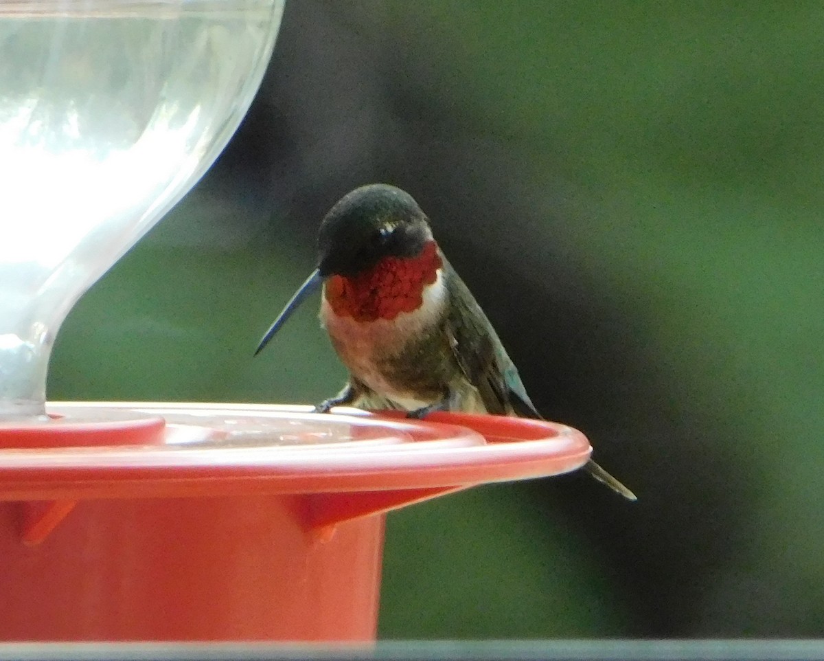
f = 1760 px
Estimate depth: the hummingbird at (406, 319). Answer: About 22.2 centimeters.
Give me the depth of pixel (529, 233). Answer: About 25.3 centimeters.
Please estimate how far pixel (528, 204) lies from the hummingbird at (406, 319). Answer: About 3.8 centimeters.
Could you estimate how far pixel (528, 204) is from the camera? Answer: About 25.2 centimeters.
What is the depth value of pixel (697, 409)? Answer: About 26.0 centimeters.
